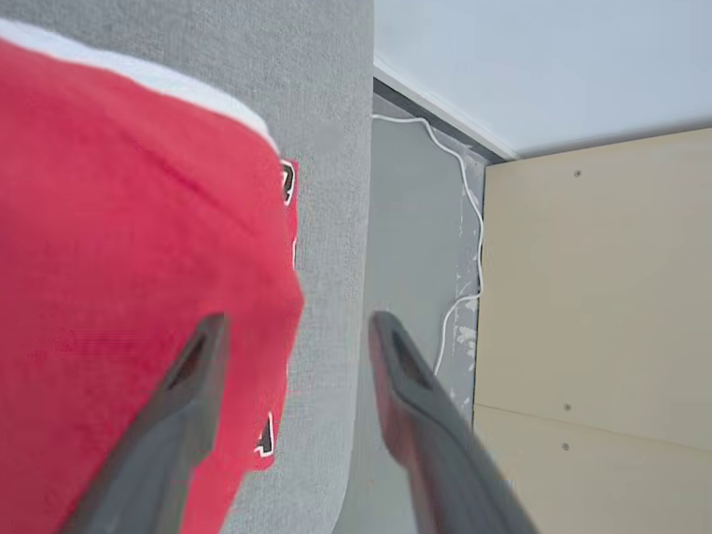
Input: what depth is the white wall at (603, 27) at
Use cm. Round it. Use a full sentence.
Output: From where the picture was taken, the white wall at (603, 27) is about 60 cm away.
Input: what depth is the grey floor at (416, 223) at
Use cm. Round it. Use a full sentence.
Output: The distance from the camera to the grey floor at (416, 223) is 85 cm.
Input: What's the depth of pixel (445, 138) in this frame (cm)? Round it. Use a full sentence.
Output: The z-distance from the camera to pixel (445, 138) is 91 cm.
